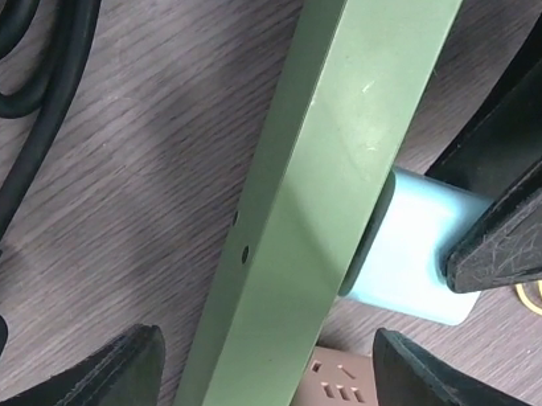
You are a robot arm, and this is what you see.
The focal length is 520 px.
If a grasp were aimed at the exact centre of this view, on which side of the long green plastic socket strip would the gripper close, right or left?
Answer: left
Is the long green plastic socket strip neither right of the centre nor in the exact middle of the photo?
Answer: no
